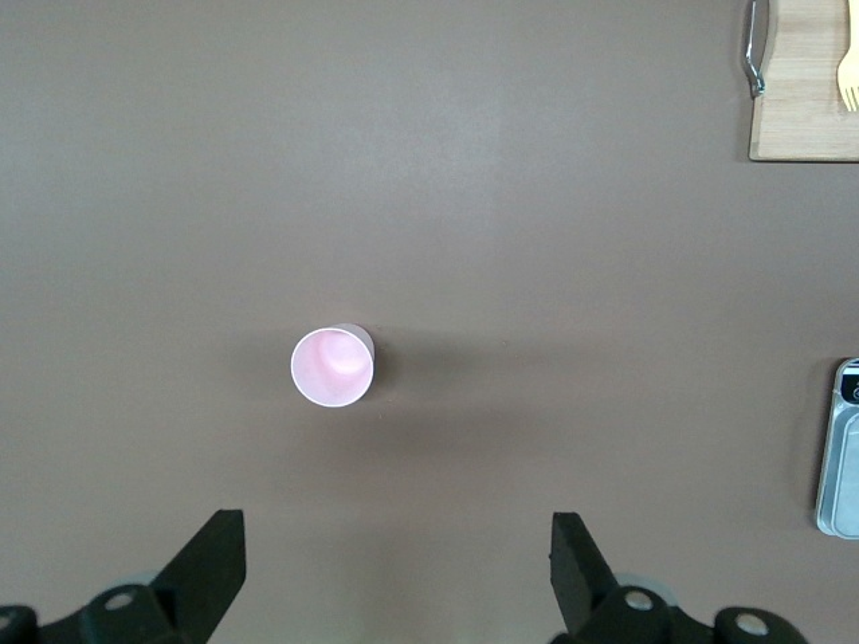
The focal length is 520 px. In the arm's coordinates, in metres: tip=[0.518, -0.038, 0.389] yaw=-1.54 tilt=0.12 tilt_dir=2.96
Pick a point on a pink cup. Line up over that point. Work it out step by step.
Pink cup: at (332, 358)
Going straight down, the gripper lands at: (433, 308)
Offset right in the picture ~ -0.111 m
Offset up in the picture ~ -0.053 m
Picture right, in the arm's axes = (cos(yaw), sin(yaw)) = (cos(-1.54), sin(-1.54)) = (0.031, -1.000)
Picture up, in the arm's axes = (-sin(yaw), cos(yaw)) = (1.000, 0.031)
Move = offset right * picture right + offset up * picture up = -0.111 * (0.031, -1.000) + (-0.053) * (1.000, 0.031) = (-0.056, 0.109) m
New position = tip + move = (0.518, -0.038) + (-0.056, 0.109) = (0.462, 0.071) m
Length of the move = sqrt((-0.056)**2 + 0.109**2) = 0.123 m
Already lined up (within 0.02 m)? 0.123 >= 0.02, so no
